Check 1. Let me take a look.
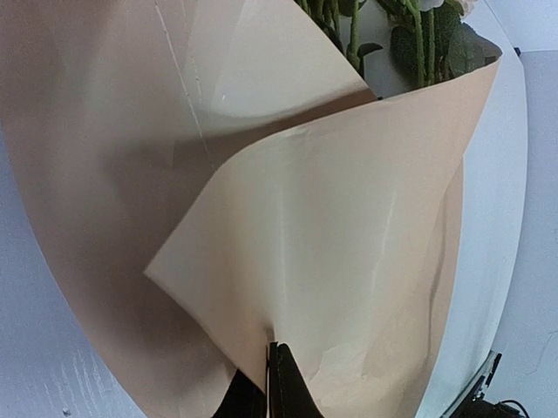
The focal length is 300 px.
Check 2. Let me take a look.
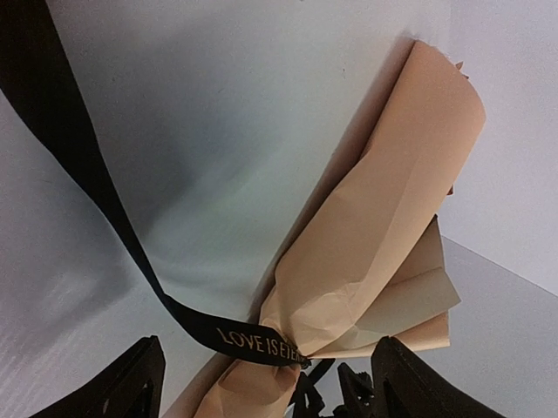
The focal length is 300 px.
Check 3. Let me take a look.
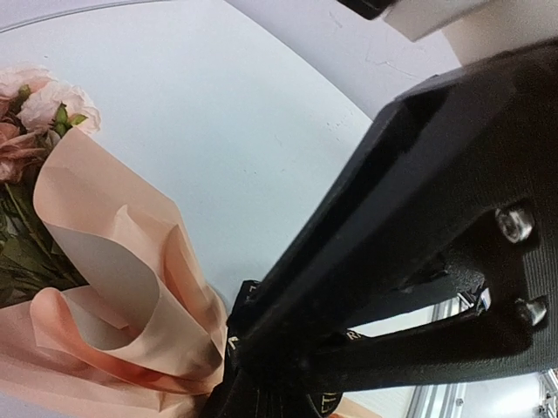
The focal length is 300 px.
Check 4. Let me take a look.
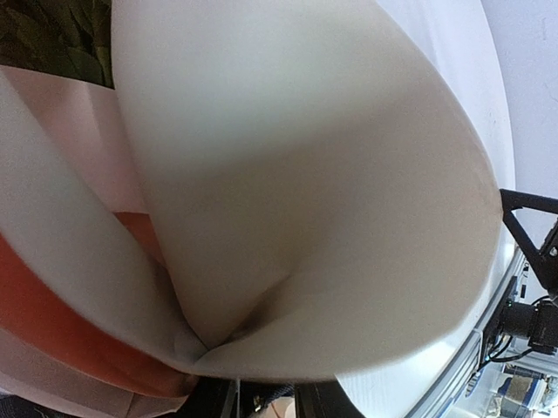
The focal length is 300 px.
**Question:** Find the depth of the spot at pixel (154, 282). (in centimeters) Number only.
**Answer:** 10.8

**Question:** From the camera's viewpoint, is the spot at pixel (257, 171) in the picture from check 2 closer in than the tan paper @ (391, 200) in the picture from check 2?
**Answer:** yep

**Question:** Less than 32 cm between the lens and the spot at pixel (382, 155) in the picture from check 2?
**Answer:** yep

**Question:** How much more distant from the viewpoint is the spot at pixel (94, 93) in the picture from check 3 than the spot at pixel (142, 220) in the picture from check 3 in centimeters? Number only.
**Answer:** 12.0

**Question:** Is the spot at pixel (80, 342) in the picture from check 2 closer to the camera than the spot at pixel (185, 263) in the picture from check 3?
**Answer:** yep

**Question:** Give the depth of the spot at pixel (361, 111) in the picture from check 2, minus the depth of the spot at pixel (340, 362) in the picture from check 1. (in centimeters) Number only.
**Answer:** 5.7

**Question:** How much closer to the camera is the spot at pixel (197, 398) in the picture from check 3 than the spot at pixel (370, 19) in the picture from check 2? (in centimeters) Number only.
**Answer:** 3.2

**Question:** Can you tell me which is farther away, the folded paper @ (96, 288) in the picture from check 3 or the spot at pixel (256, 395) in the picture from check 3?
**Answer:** folded paper @ (96, 288) in the picture from check 3

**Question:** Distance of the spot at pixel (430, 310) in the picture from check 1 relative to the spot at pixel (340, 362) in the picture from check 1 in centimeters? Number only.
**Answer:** 12.9

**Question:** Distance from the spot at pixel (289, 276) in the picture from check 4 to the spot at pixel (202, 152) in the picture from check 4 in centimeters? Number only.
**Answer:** 6.1

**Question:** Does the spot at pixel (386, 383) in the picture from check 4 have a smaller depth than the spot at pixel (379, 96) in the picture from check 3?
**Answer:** yep

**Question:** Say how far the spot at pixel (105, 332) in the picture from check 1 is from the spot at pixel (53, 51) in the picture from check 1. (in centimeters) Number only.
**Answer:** 9.6

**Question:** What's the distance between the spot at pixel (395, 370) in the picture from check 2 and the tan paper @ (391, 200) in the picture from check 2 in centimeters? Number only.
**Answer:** 11.6

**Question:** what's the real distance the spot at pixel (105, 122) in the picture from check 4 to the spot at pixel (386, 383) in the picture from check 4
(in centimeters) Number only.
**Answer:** 27.7

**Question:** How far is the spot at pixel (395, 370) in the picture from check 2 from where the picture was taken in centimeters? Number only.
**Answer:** 7.7

